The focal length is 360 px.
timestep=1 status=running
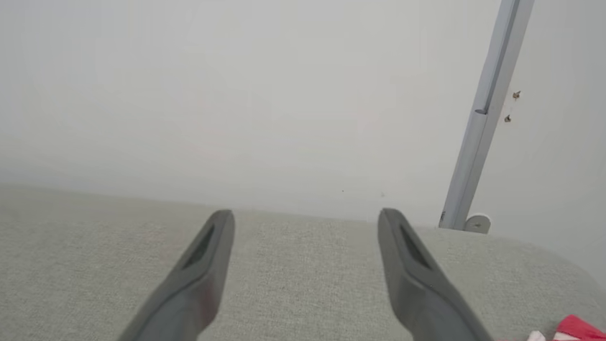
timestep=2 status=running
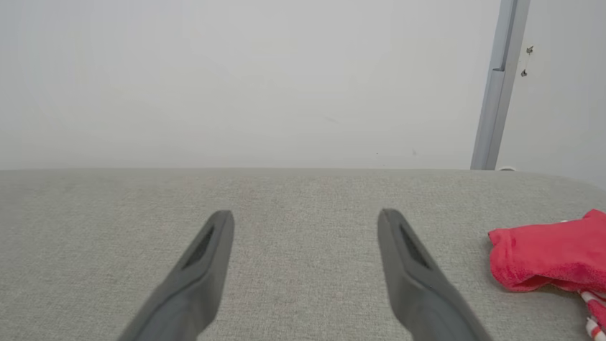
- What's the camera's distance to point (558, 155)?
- The camera is 66.4 centimeters from point (558, 155).
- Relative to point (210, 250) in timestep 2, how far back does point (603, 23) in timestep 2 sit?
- Roughly 45.8 centimeters.
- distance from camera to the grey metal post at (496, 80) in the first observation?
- Approximately 51.5 centimeters.
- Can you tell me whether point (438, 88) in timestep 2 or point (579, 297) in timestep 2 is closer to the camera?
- Point (579, 297) in timestep 2 is nearer.
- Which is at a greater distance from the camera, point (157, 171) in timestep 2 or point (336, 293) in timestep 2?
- Point (157, 171) in timestep 2 is the farther one.
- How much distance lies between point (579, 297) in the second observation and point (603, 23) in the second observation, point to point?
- Close to 51.1 centimeters.
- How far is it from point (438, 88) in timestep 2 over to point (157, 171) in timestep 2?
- That's roughly 46.7 centimeters.
